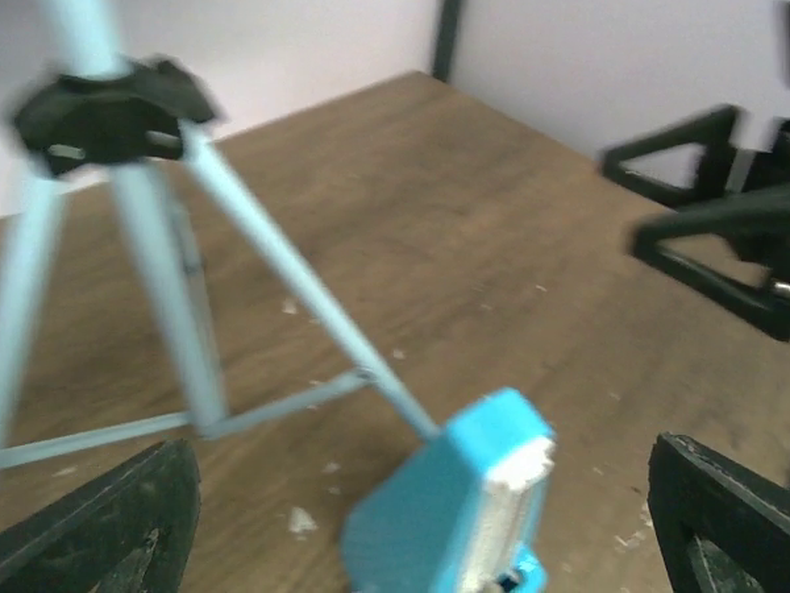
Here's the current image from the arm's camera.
Input: To give the stand leg located at (29,243) more sideways clearance from the pale blue tripod leg located at (211,170), which way should the stand leg located at (29,243) be slid in the image, left or right?
[A] right
[B] left
Output: [B] left
Input: A person faces the camera. To push the pale blue tripod leg located at (211,170) toward the stand leg located at (29,243), which way should they slide it, their left or right?
[A] right
[B] left
Output: [A] right
